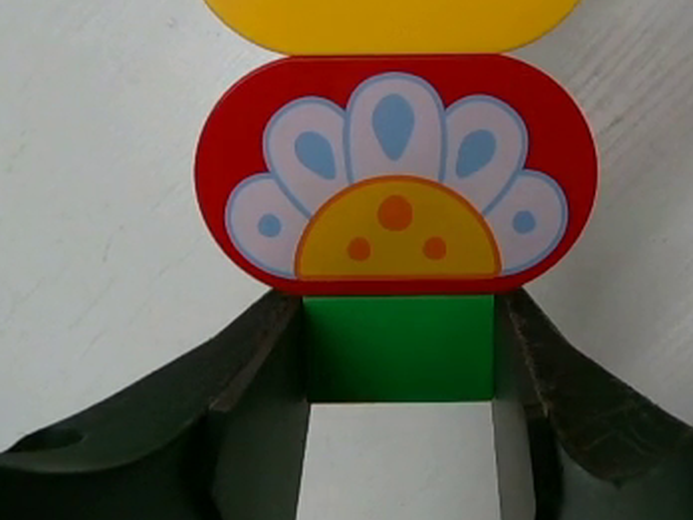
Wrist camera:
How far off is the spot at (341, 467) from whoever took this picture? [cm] roughly 31.1 centimeters
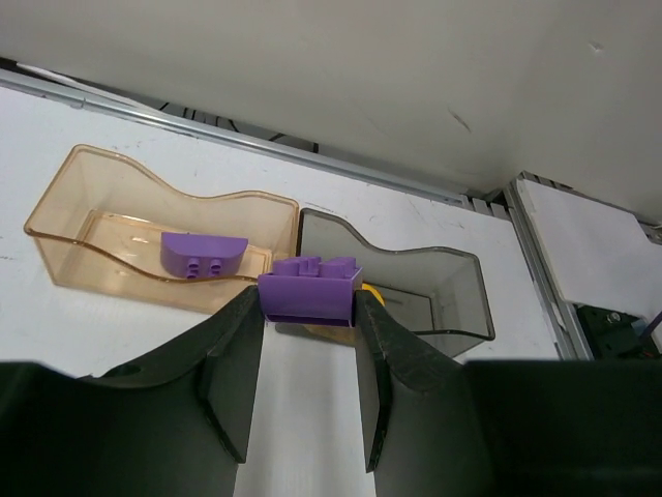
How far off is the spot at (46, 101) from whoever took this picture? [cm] roughly 37.2 centimeters
